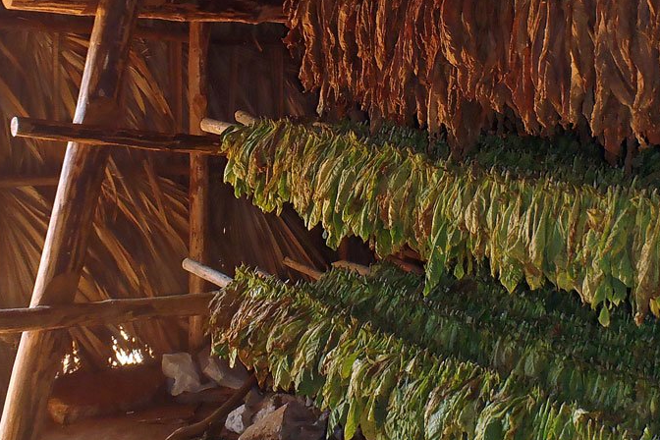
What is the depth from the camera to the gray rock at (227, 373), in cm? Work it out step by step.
Edges: (197, 358), (250, 378)
True size across the line of sight ≈ 36.1 cm
Size in pixels = √((250 − 197)² + (378 − 358)²) = 57 px
Focal length ≈ 820 px
Distance from the camera = focal length × true size ÷ size in pixels = 820 × 36.1 ÷ 57 = 519.3 cm
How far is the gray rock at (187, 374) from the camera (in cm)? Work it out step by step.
Edges: (162, 355), (213, 386)
True size across the line of sight ≈ 37.9 cm
Size in pixels = √((213 − 162)² + (386 − 355)²) = 60 px
Distance from the camera = focal length × true size ÷ size in pixels = 820 × 37.9 ÷ 60 = 518.0 cm
